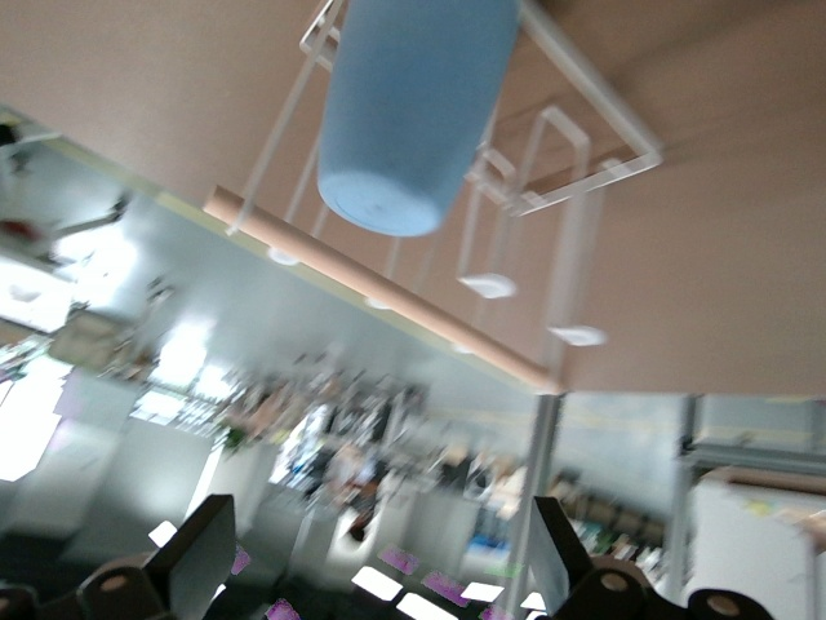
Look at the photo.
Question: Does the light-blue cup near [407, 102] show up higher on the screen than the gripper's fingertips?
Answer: Yes.

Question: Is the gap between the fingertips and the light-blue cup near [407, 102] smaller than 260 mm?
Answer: Yes.

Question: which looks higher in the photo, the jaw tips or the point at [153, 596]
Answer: The jaw tips.

